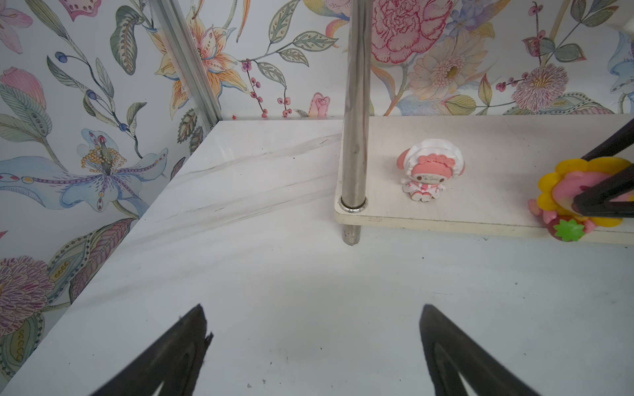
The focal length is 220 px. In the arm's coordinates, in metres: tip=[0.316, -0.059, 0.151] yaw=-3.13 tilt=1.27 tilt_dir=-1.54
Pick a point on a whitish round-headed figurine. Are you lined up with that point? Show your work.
Whitish round-headed figurine: at (430, 169)
Where the gripper would land if lowered vertically: (326, 379)
Error right in the picture ≈ 0.104 m
Error up in the picture ≈ 0.127 m
Picture right, in the arm's axes = (cos(yaw), sin(yaw)) = (cos(-3.13), sin(-3.13)) = (-1.000, -0.012)
Picture up, in the arm's axes = (-sin(yaw), cos(yaw)) = (0.012, -1.000)
Move = error right × picture right + error up × picture up = 0.104 × (-1.000, -0.012) + 0.127 × (0.012, -1.000) = (-0.102, -0.128) m
New position = tip + move = (0.316, -0.059) + (-0.102, -0.128) = (0.214, -0.187) m
Length of the move = √((-0.102)² + (-0.128)²) = 0.164 m
Lined up (within 0.02 m)? 0.164 ≥ 0.02, so no
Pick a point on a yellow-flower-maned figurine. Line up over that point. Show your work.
Yellow-flower-maned figurine: at (562, 192)
Where the gripper would land if lowered vertically: (326, 379)
Error right in the picture ≈ 0.200 m
Error up in the picture ≈ 0.095 m
Picture right, in the arm's axes = (cos(yaw), sin(yaw)) = (cos(-3.13), sin(-3.13)) = (-1.000, -0.012)
Picture up, in the arm's axes = (-sin(yaw), cos(yaw)) = (0.012, -1.000)
Move = error right × picture right + error up × picture up = 0.200 × (-1.000, -0.012) + 0.095 × (0.012, -1.000) = (-0.199, -0.097) m
New position = tip + move = (0.316, -0.059) + (-0.199, -0.097) = (0.117, -0.156) m
Length of the move = √((-0.199)² + (-0.097)²) = 0.221 m
Lined up before moving (within 0.02 m)? 0.221 ≥ 0.02, so no
